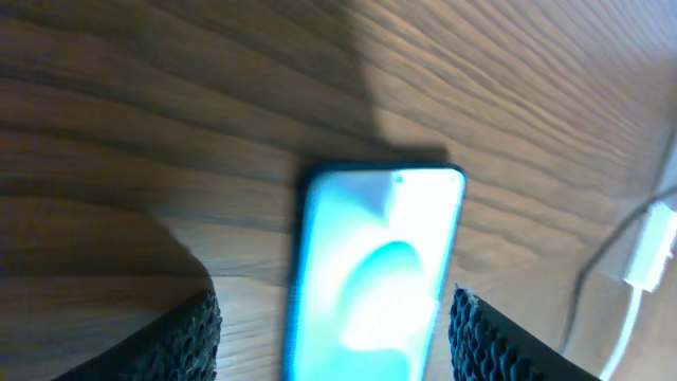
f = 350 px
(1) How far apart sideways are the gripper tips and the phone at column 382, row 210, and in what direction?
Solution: 0.6 in right, approximately.
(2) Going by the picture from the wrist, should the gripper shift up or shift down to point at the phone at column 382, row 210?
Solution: Up from the camera's view.
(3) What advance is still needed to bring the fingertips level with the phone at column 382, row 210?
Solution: Still 1.2 in.
